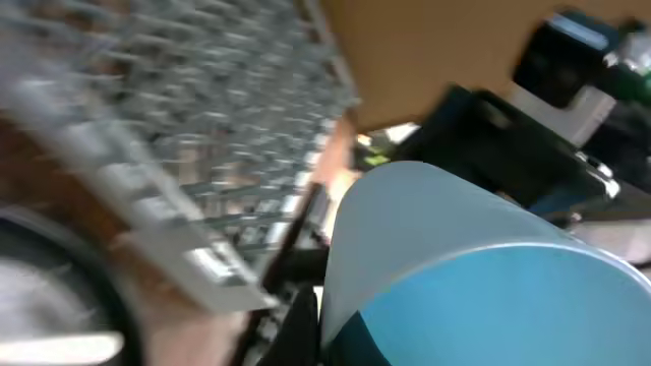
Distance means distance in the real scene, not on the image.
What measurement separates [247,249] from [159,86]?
9.39 inches

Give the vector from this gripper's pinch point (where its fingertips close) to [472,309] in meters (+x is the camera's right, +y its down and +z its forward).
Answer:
(0.056, 0.014, 0.030)

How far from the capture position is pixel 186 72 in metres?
0.425

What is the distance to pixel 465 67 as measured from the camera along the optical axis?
0.763 m

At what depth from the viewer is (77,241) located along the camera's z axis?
28.8cm

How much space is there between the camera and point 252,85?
0.535 meters

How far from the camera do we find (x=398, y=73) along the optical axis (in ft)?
2.695

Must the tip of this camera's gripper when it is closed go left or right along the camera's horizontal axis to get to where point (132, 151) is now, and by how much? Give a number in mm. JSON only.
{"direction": "left", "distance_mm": 157}

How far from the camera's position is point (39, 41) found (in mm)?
294

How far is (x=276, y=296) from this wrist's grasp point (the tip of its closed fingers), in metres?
0.434

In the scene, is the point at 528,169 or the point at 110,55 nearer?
the point at 528,169

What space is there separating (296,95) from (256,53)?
105 millimetres

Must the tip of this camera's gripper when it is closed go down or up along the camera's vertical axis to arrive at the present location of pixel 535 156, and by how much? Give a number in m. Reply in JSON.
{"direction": "up", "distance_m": 0.052}

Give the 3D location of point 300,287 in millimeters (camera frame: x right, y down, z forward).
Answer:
(-42, 167, 534)

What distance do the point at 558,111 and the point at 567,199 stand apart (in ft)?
0.198

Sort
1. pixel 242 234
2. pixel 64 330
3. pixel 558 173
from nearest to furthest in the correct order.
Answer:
pixel 558 173
pixel 64 330
pixel 242 234

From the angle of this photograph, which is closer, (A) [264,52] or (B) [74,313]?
(B) [74,313]

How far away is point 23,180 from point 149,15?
0.233m

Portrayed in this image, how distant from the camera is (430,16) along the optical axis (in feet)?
2.371

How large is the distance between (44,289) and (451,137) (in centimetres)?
34.7

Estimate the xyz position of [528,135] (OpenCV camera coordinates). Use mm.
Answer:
(131, -31, 213)

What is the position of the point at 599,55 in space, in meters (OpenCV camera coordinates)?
(0.144, -0.068, 0.173)

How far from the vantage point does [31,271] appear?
0.868 feet

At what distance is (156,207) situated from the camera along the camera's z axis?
30.4 centimetres

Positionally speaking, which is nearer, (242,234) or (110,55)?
(110,55)

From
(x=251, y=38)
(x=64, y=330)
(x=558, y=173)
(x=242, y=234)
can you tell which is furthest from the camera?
(x=251, y=38)

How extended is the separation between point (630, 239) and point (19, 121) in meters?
0.555
